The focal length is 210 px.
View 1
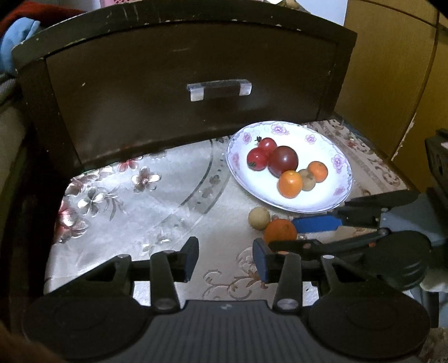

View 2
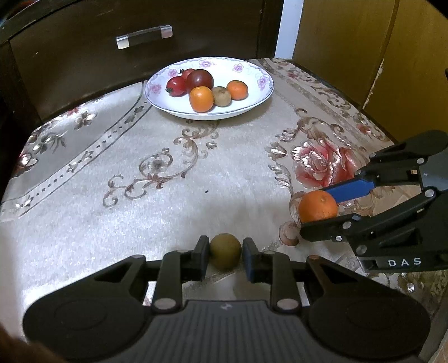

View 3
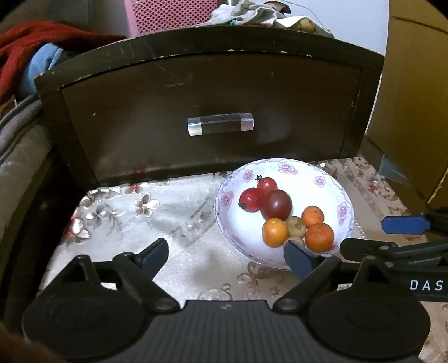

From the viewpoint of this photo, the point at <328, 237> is 0.212 m away.
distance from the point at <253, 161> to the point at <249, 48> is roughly 0.165 m
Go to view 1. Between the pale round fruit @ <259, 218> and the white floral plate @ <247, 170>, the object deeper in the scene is the white floral plate.
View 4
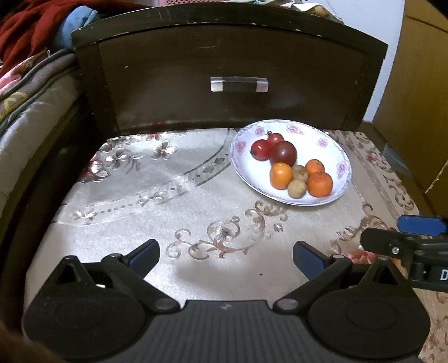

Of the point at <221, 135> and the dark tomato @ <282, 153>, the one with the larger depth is the point at <221, 135>.
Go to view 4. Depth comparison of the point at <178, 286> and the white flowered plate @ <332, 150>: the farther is the white flowered plate @ <332, 150>.
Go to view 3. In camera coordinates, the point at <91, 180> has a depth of 0.319 m.
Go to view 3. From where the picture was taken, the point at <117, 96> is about 0.231 m away.
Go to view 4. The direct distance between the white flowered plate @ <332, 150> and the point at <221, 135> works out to 0.189 m.
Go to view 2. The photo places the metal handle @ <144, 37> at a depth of 0.238 m.
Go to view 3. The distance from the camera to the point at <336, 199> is 0.264 m.
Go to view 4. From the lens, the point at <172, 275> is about 0.204 m away.
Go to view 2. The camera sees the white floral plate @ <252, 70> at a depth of 0.293 m.
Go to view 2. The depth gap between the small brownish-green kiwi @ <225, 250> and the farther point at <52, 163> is 0.071 m.
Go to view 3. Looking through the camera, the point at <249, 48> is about 0.211 m away.
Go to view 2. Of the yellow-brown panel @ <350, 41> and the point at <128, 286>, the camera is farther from the yellow-brown panel @ <350, 41>.
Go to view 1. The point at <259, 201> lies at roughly 0.265 m from the camera.
